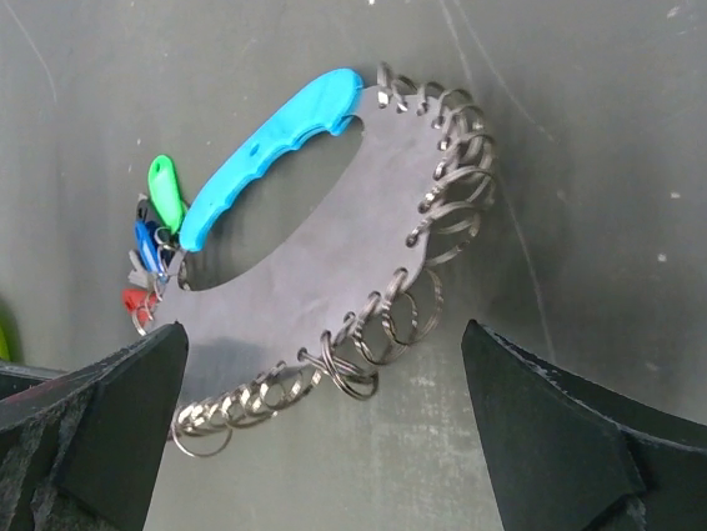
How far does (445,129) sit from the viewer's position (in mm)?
150

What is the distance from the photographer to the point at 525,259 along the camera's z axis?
0.506 feet

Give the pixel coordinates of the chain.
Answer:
(406, 307)

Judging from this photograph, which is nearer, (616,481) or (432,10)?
(616,481)

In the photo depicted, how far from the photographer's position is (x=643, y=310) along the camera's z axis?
135 millimetres

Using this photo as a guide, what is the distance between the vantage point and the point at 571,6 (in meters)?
0.15

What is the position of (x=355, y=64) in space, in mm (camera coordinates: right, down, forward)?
(1, -79, 193)

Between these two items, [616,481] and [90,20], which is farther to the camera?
[90,20]

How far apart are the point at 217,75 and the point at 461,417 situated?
19.6 centimetres

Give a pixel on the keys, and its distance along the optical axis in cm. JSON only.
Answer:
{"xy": [144, 251], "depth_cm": 26.4}

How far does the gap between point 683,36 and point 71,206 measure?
1.170 ft

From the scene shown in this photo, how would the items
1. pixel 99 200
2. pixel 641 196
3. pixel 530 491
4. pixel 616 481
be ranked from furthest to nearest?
pixel 99 200, pixel 641 196, pixel 530 491, pixel 616 481

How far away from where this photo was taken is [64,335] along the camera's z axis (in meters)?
0.35

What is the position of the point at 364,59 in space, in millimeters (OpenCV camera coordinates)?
(4, -80, 190)

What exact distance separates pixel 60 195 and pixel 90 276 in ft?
0.25

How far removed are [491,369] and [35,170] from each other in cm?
39.8

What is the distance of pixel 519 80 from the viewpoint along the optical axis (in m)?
0.15

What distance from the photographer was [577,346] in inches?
5.71

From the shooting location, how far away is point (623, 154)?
0.453 ft
